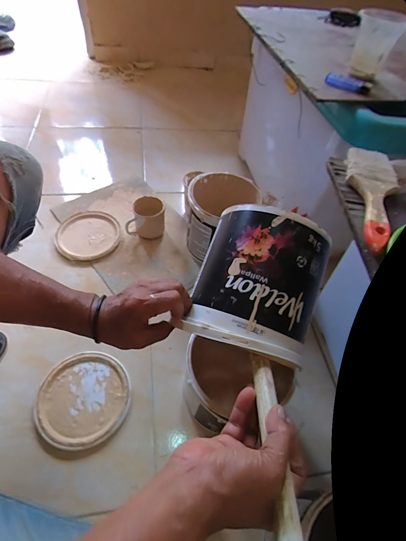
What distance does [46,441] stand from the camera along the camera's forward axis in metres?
0.54

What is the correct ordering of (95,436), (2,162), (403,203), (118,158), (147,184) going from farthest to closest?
(118,158), (147,184), (95,436), (2,162), (403,203)

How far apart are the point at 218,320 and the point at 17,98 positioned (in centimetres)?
154.5

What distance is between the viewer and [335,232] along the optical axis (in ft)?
2.31

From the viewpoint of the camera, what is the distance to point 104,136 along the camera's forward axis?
115.8 cm

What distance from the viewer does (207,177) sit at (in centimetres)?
77.2

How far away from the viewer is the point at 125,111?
1245 millimetres

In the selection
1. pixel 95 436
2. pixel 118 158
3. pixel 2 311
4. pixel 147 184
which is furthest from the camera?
pixel 118 158

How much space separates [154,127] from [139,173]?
1.021ft

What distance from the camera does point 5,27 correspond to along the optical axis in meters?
1.66

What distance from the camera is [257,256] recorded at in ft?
1.23

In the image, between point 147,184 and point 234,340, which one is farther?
point 147,184

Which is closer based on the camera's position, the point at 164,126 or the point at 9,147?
the point at 9,147

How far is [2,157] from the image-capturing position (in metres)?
0.44

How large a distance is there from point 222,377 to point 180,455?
26.4cm

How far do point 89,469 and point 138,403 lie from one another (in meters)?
0.13

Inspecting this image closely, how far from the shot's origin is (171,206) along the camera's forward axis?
37.94 inches

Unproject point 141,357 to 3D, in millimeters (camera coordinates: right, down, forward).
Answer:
(-139, 196, 671)

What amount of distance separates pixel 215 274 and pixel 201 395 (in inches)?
7.48

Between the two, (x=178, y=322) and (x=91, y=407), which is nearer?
(x=178, y=322)

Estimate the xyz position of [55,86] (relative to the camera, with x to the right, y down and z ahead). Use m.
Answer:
(-0.666, -0.834, 1.328)

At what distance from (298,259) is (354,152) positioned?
19.6 cm

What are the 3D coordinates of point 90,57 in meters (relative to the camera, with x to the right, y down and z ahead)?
(-0.587, -1.115, 1.538)
